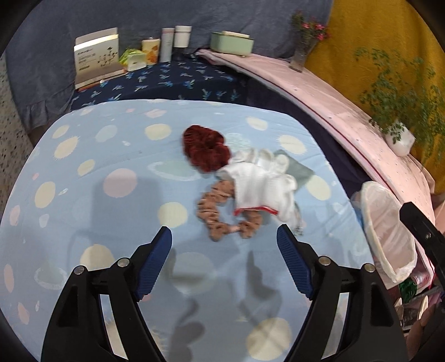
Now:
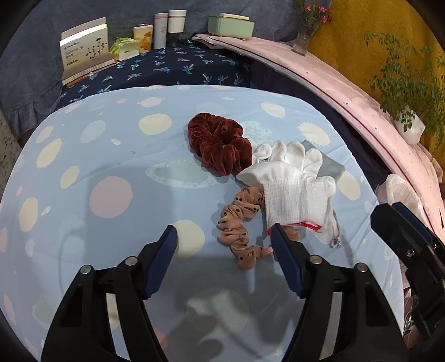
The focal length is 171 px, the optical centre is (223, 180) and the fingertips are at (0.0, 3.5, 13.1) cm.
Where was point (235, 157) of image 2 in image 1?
[215, 159]
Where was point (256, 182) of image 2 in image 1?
[229, 177]
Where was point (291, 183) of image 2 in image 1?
[256, 179]
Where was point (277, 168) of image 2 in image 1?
[246, 167]
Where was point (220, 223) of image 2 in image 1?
[199, 204]
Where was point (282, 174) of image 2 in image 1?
[250, 172]
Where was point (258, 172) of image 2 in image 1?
[230, 170]
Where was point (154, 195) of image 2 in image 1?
[153, 183]
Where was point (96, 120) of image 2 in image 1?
[109, 125]
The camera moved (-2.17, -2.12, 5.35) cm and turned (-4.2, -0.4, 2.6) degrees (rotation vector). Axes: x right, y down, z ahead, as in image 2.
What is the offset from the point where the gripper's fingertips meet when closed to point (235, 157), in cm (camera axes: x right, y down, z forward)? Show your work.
Match in image 1: (215, 159)
Lens distortion: small
Without the rotation = (215, 159) rotated by (4.2, 0.4, -2.6) degrees = (215, 147)
Parallax in x = 215 − 235 = -20 px
Pixels from centre = 215 − 223 = -8 px
Depth = (focal length × move right − pixels from centre × move ahead) / parallax = (171 × (-2.17) − (-8) × 5.35) / (-20) = (-371.07 − (-42.8)) / (-20) = -328.27 / (-20) = 16.4 cm
Right of the camera = (x − centre x) × depth / focal length = (235 − 223) × 16.4 / 171 = 1.2 cm
Down from the camera = (y − centre y) × depth / focal length = (157 − 180) × 16.4 / 171 = -2.2 cm
From the fingertips = (right, down, depth) − fingertips = (1.2, -2.2, 16.4) − (0.0, 3.5, 13.1) = (1.2, -5.7, 3.3) cm
Would the fingertips close on that exact spot? no
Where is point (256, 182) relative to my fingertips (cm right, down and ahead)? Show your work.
Match in image 1: (229, 177)
Lens distortion: small
Without the rotation = (229, 177) rotated by (4.2, 0.4, -2.6) degrees = (230, 164)
Parallax in x = 230 − 256 = -26 px
Pixels from centre = 230 − 223 = 7 px
Depth = (focal length × move right − pixels from centre × move ahead) / parallax = (171 × (-2.17) − 7 × 5.35) / (-26) = (-371.07 − 37.45) / (-26) = -408.52 / (-26) = 15.7 cm
Right of the camera = (x − centre x) × depth / focal length = (256 − 223) × 15.7 / 171 = 3.0 cm
Down from the camera = (y − centre y) × depth / focal length = (182 − 180) × 15.7 / 171 = 0.2 cm
From the fingertips = (right, down, depth) − fingertips = (3.0, 0.2, 15.7) − (0.0, 3.5, 13.1) = (3.0, -3.3, 2.6) cm
Would the fingertips close on that exact spot? no
